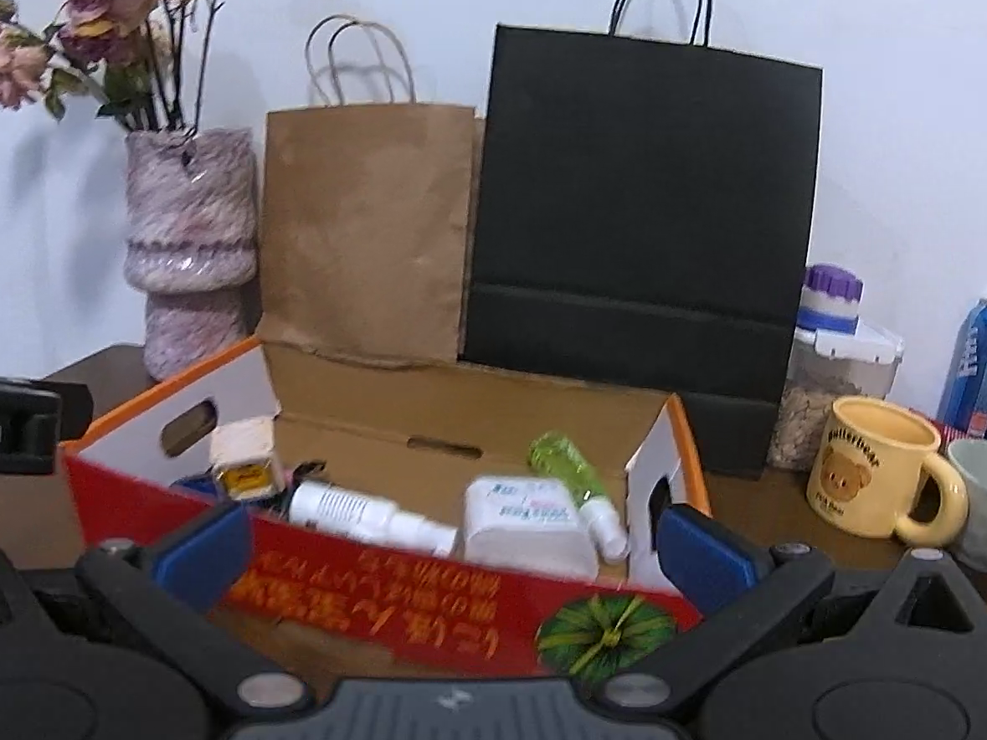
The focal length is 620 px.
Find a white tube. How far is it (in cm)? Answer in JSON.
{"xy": [364, 515], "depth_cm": 34.3}
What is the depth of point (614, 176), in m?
0.435
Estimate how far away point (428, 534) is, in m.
0.338
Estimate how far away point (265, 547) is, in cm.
26.4
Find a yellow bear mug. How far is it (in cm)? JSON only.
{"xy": [875, 469], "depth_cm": 36.5}
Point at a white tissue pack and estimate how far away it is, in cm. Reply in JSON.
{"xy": [523, 523], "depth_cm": 31.6}
